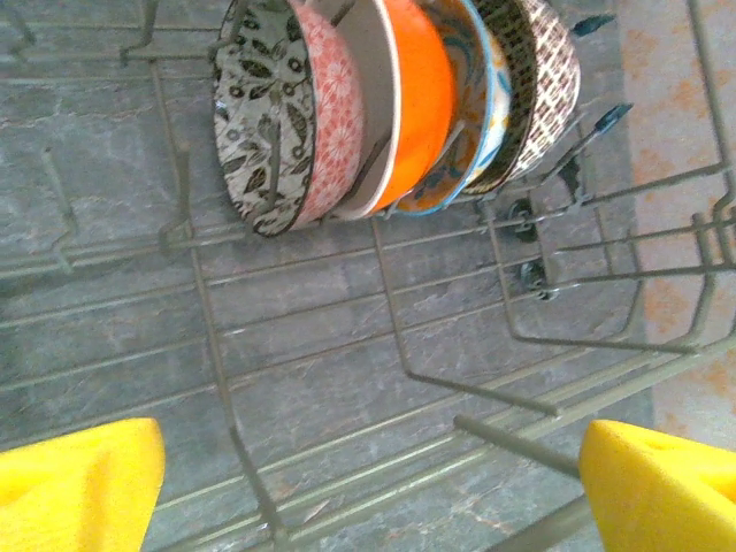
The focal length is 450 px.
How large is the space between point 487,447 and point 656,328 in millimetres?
413

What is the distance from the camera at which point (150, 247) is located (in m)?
0.263

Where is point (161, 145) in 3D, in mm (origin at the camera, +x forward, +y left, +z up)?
(273, 129, 78)

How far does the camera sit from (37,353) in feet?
0.779

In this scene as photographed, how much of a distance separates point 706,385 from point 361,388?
0.356 metres

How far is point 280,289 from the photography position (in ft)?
0.957

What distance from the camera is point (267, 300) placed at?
288 millimetres

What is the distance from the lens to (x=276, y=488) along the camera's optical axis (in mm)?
277

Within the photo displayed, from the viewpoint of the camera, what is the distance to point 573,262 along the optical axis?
0.394 metres

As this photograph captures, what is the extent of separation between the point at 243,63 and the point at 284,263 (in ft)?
0.395

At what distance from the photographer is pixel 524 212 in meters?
0.343

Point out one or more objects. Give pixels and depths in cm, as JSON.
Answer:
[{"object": "dish rack", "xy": [220, 368], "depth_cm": 27.2}]

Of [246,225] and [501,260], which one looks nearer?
[246,225]

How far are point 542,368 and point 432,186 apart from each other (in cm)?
19.9

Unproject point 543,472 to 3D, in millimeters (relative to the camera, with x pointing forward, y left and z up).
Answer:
(357, -137, -160)

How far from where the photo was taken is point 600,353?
0.395m

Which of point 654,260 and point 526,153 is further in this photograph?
point 654,260

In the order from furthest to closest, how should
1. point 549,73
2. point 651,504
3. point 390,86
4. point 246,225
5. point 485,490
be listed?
point 485,490 > point 246,225 > point 549,73 > point 390,86 > point 651,504
